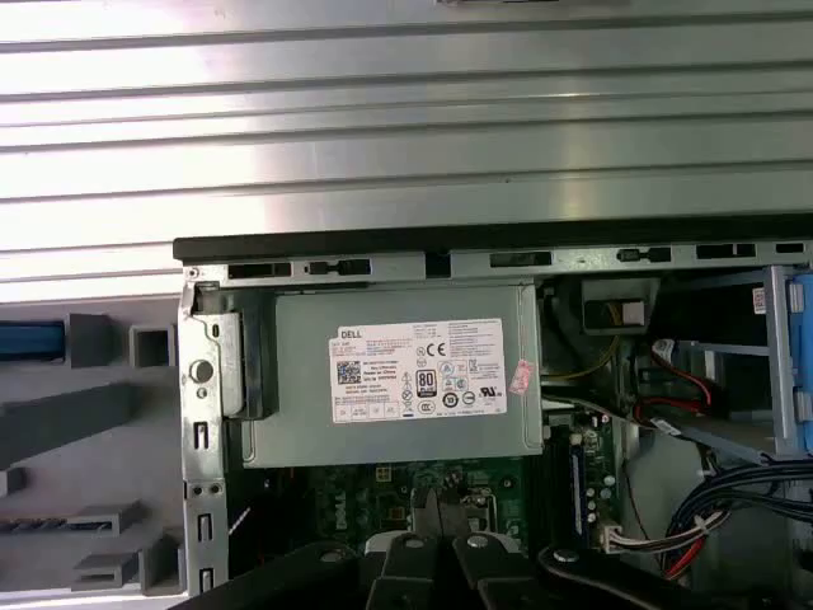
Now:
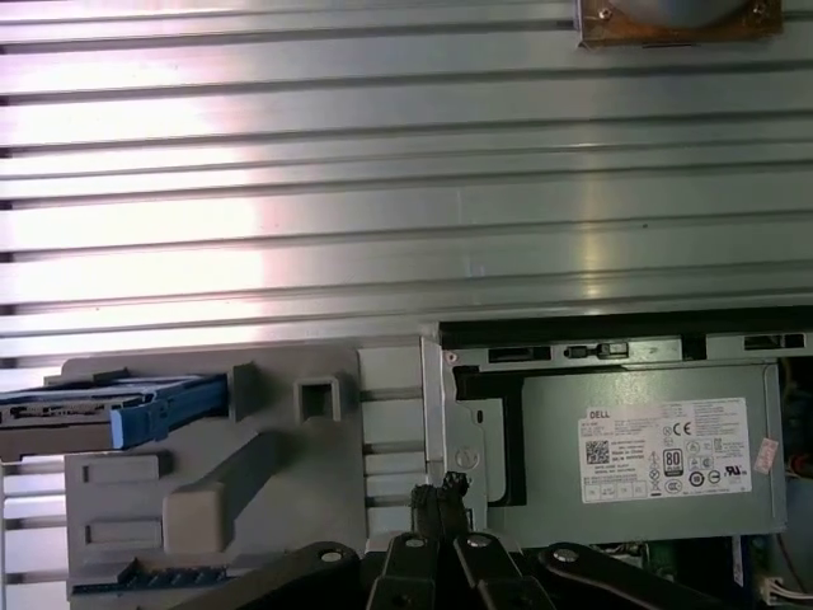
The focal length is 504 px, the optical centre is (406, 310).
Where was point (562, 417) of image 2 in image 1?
[312, 336]
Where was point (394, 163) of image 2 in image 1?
[250, 117]
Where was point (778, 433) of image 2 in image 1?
[533, 355]
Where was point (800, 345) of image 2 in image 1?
[548, 262]
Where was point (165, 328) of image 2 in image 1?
[21, 281]
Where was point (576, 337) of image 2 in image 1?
[314, 252]
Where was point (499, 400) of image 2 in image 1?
[236, 315]
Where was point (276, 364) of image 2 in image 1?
[127, 314]
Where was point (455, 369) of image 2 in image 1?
[196, 284]
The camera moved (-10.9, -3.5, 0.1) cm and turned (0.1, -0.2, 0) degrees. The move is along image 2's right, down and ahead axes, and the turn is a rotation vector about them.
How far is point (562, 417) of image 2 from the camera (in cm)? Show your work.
Same point in image 1: (312, 336)
Lens distortion: small
Without the rotation = (312, 336) rotated by (-0.1, 0.2, 0) degrees = (314, 337)
Shift in x = 314 - 562 = -248 px
Pixels from centre = 314 - 406 = -92 px
Depth = (focal length · move right - pixels from centre · move ahead) / shift = (504 · (-10.9) - (-92) · 0.1) / (-248) = (-5493.6 - (-9.2)) / (-248) = -5484.4 / (-248) = 22.1 cm
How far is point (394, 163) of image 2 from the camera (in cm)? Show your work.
Same point in image 1: (250, 117)
Lens distortion: small
Without the rotation = (250, 117) rotated by (-0.1, 0.2, 0) degrees = (252, 118)
Shift in x = 252 - 394 = -142 px
Pixels from centre = 252 - 406 = -154 px
Depth = (focal length · move right - pixels from centre · move ahead) / shift = (504 · (-10.9) - (-154) · 0.1) / (-142) = (-5493.6 - (-15.4)) / (-142) = -5478.2 / (-142) = 38.6 cm
